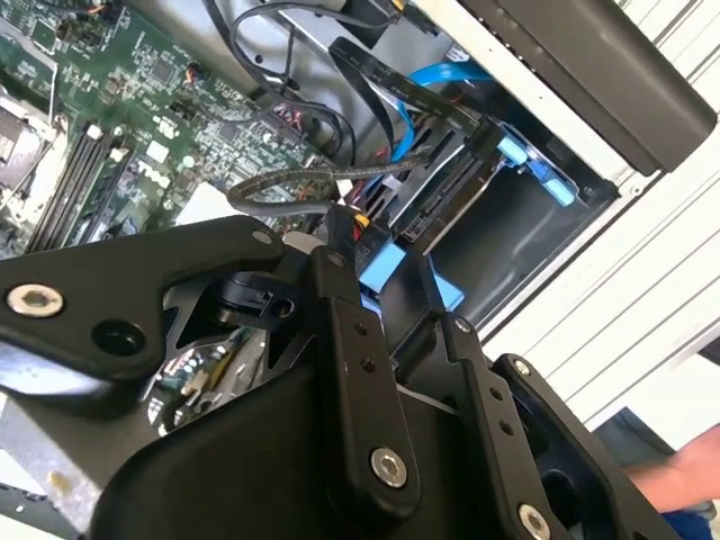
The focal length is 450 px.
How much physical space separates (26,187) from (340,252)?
34.5cm

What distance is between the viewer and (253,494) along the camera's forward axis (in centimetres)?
6.2

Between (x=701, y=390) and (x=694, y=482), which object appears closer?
(x=701, y=390)

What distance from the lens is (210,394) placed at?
38.3cm

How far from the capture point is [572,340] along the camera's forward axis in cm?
42.8

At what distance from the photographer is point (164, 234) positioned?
0.309ft

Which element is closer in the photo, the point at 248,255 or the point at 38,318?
the point at 38,318

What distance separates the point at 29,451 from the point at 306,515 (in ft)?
0.135

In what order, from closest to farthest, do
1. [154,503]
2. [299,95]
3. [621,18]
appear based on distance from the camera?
[154,503]
[621,18]
[299,95]

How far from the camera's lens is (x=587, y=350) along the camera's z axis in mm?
433

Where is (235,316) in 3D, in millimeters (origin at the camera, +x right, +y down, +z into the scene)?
(-31, 12, 111)

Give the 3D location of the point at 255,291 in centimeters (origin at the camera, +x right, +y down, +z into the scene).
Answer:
(-2.5, 0.6, 10.8)

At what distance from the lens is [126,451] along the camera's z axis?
0.065 metres

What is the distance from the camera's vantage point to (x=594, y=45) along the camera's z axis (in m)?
0.170

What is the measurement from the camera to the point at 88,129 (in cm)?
31.2

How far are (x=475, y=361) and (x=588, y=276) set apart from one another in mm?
338

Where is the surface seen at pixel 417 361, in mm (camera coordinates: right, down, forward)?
(17, 26, 125)

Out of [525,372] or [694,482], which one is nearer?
[525,372]

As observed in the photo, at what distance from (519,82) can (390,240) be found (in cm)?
9.0

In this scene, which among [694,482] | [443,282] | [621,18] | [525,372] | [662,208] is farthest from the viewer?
[694,482]

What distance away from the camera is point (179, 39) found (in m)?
0.312

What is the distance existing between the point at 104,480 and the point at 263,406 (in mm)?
25

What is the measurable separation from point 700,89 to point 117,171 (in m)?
0.443
